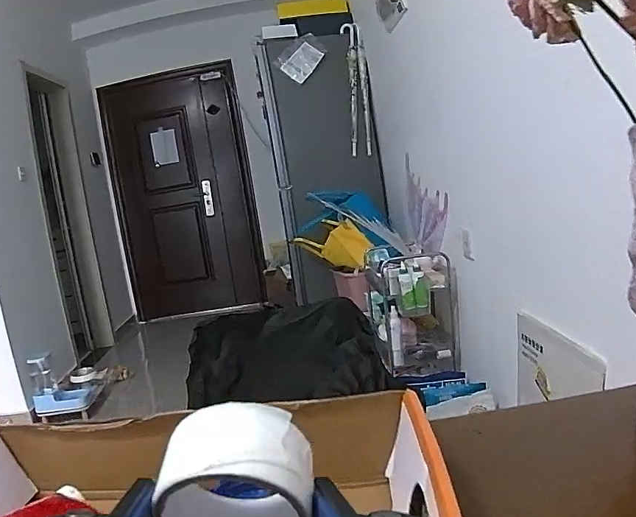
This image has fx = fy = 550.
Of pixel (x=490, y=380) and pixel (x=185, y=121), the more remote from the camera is pixel (x=185, y=121).
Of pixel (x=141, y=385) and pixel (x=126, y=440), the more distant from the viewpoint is pixel (x=141, y=385).
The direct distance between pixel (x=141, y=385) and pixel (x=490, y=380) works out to 2.02 m.
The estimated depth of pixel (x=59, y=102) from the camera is 3.68 m.
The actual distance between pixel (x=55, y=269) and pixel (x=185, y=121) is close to 1.86 m.
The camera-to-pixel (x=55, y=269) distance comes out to 3.12 m.
